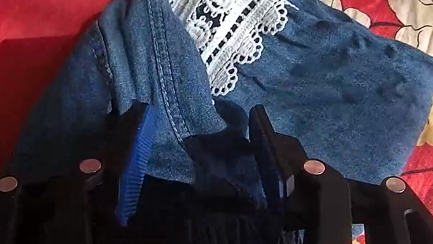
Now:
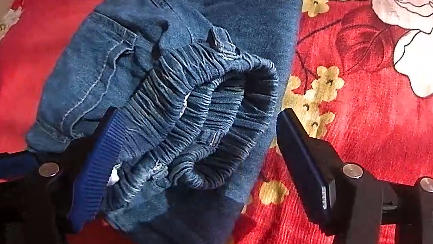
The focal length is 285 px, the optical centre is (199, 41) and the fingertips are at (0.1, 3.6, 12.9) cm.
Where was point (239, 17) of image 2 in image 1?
[340, 126]
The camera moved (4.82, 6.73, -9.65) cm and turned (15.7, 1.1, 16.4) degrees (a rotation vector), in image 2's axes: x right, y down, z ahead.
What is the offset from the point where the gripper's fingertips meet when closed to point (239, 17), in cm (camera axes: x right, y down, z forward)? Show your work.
Same point in image 1: (340, 126)
Lens distortion: significant, but it mostly cancels in the depth
Corrected for the turn = (340, 126) rotated by (-15.7, -1.1, -16.4) degrees = (380, 168)
Shift in y = 168 - 17 = 151 px
Pixels from centre = 168 - 41 = 127 px
Depth = (focal length * move down - pixels from centre * move ahead) / shift = (285 * 6.73 - 127 * (-9.65)) / 151 = (1918.05 - (-1225.55)) / 151 = 3143.6 / 151 = 20.8 cm
Right of the camera = (x - centre x) * depth / focal length = (239 - 199) * 20.8 / 285 = 2.9 cm
Down from the camera = (y - centre y) * depth / focal length = (17 - 41) * 20.8 / 285 = -1.8 cm
From the fingertips = (right, down, depth) - fingertips = (2.9, -1.8, 20.8) - (0.1, 3.6, 12.9) = (2.8, -5.4, 7.9) cm
Is that point where the fingertips would close? no
